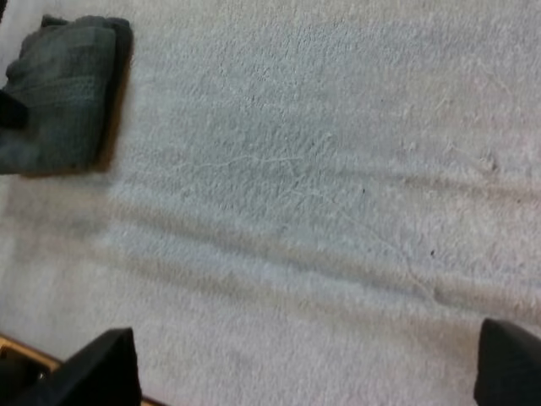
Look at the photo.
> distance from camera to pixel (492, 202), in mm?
About 299 mm
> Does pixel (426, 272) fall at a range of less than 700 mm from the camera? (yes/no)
Yes
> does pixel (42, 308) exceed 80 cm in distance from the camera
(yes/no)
No
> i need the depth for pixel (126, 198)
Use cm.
About 46.2 cm
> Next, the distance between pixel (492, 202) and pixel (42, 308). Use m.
About 0.400 m
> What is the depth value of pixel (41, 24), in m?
About 0.593 m
